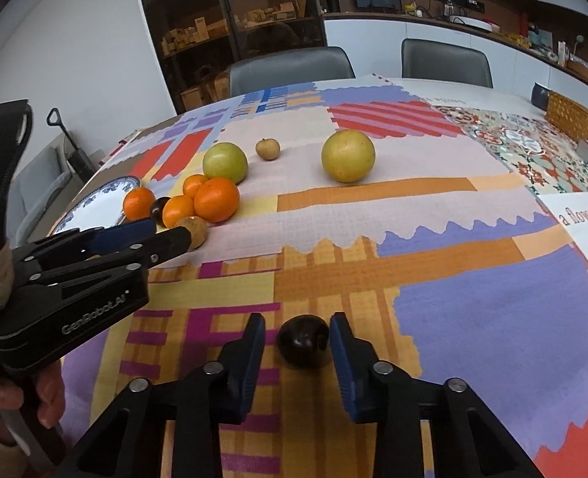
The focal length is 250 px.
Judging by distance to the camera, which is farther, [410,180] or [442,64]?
[442,64]

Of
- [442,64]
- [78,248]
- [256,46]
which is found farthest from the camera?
[256,46]

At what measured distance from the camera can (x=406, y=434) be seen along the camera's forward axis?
1.78 inches

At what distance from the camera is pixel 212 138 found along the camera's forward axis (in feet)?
1.292

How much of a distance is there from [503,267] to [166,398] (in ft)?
0.684

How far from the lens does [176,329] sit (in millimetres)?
150

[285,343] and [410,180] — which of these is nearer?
[285,343]

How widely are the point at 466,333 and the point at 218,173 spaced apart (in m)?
0.245

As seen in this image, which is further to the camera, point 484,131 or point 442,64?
point 442,64

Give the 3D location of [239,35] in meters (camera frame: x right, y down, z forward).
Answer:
(-0.277, -1.037, 0.968)

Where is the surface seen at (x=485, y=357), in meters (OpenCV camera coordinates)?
(0.108, 0.065, 0.101)

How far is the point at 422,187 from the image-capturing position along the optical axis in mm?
210

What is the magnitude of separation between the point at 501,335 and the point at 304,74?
0.755 metres

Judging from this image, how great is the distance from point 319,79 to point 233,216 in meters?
0.619

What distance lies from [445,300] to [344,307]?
0.209ft

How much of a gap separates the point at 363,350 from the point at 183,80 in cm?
153.8

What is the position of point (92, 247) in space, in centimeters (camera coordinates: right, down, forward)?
(-13.7, 0.4, 13.4)

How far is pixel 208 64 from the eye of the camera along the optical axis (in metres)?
1.086

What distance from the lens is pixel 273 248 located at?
0.188 meters

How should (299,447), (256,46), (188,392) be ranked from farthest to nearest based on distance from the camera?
(256,46)
(299,447)
(188,392)

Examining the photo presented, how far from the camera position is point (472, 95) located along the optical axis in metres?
0.455

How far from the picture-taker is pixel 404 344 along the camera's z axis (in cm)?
12.1

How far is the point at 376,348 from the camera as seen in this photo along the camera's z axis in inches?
4.82
